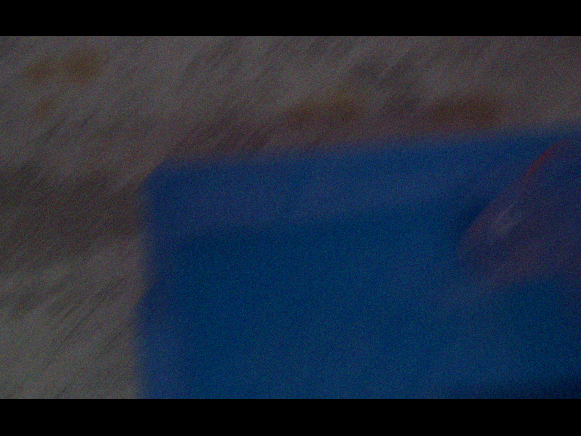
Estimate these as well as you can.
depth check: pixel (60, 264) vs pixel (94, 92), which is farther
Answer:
pixel (94, 92)
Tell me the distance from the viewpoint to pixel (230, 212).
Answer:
approx. 28.8 centimeters
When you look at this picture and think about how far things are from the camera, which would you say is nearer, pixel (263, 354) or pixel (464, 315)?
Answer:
pixel (263, 354)
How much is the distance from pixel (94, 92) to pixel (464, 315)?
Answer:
approx. 39.3 centimeters
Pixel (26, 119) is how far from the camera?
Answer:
approx. 32.8 centimeters
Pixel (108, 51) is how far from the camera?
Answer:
approx. 37.1 centimeters
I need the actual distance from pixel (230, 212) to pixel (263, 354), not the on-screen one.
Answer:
approx. 11.2 centimeters
